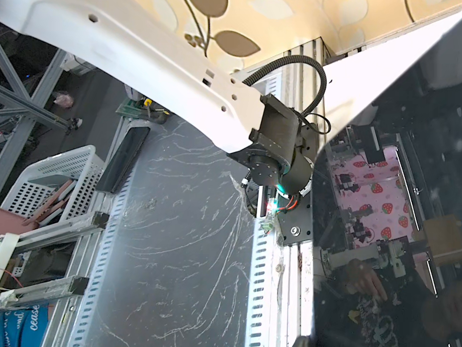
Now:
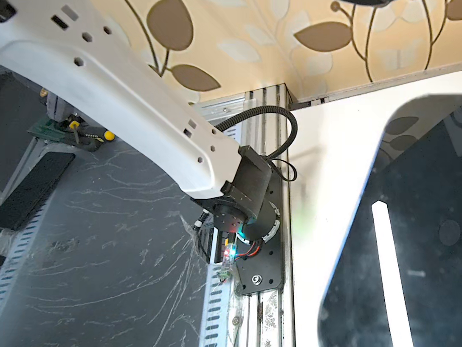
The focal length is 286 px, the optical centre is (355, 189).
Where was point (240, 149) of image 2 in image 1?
[262, 97]
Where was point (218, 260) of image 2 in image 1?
[263, 214]
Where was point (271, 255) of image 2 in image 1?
[308, 208]
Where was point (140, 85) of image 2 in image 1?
[154, 37]
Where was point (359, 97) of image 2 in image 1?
[396, 38]
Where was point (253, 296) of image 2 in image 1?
[293, 246]
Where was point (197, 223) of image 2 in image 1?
[244, 181]
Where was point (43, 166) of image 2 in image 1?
[128, 140]
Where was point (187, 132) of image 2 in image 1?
[206, 82]
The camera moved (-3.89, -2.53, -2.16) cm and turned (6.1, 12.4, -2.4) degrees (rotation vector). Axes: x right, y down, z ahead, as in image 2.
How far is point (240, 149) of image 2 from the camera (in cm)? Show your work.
Match in image 1: (262, 97)
Lens distortion: small, but non-square pixels can throw off triangulation
Estimated depth ≈ 33.4 cm
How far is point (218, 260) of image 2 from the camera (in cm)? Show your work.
Match in image 1: (263, 214)
Lens distortion: small
Without the rotation = (263, 214) rotated by (-6.1, -12.4, 2.4) degrees = (184, 244)
Shift in x = 184 − 218 = -34 px
Pixels from centre = 184 − 355 = -171 px
Depth = (focal length × move right − pixels from centre × move ahead) ÷ shift = (286 × (-3.89) − (-171) × (-2.16)) ÷ (-34) = (-1112.54 − 369.36) ÷ (-34) = -1481.9 ÷ (-34) = 43.6 cm
